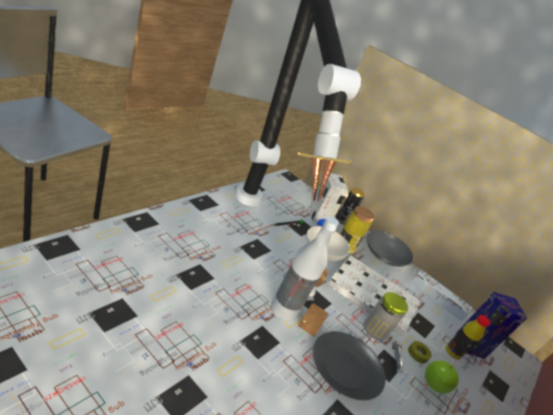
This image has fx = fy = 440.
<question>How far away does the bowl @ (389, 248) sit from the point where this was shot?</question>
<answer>5.1 feet</answer>
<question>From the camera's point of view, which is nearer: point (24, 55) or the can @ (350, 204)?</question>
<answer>the can @ (350, 204)</answer>
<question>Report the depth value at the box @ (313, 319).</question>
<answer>3.6 feet</answer>
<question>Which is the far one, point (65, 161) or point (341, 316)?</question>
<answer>point (65, 161)</answer>
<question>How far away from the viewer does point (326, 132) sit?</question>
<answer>3.5 feet</answer>
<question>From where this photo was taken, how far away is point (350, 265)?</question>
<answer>4.4 feet</answer>
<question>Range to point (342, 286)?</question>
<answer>4.1 feet</answer>
